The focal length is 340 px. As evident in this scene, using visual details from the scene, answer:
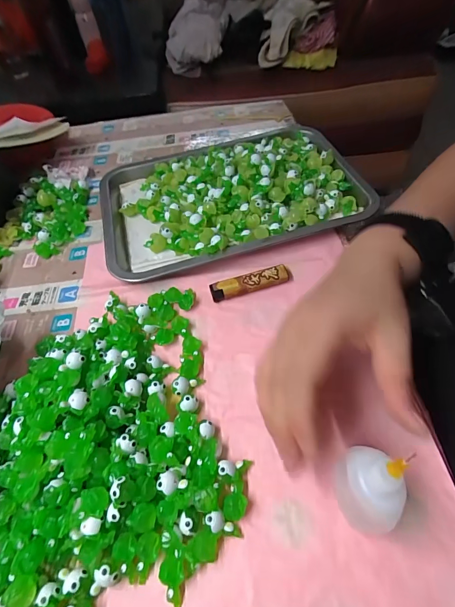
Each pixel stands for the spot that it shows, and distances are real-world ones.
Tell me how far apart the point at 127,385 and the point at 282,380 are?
0.13 m

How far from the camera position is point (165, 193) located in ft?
1.40

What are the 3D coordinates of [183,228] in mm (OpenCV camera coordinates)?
(-50, -86, 387)

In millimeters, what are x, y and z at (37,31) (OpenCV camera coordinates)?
(-506, -728, 877)

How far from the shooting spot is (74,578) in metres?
0.22

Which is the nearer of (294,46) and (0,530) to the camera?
(0,530)

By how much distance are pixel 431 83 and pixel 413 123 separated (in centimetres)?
14.8

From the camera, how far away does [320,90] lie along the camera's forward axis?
89.4 centimetres

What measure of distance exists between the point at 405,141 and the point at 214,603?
1.40m

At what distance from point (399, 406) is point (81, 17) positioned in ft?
4.15

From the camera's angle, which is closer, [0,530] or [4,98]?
[0,530]

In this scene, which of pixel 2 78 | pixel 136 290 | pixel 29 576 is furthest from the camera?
pixel 2 78

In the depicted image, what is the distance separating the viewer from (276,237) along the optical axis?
1.178 ft

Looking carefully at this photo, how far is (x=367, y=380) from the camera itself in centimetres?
26.4

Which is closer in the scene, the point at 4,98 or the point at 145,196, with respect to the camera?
the point at 145,196

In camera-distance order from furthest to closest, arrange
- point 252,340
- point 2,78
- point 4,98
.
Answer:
point 2,78
point 4,98
point 252,340

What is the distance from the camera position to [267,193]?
1.293 feet

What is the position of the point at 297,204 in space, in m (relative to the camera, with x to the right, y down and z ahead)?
(0.082, -0.115, 0.388)

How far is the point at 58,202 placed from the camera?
0.43m

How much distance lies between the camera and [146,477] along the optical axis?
238mm

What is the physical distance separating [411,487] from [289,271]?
20.6cm

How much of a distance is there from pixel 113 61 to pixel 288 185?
3.003 feet

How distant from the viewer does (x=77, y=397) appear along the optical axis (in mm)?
254
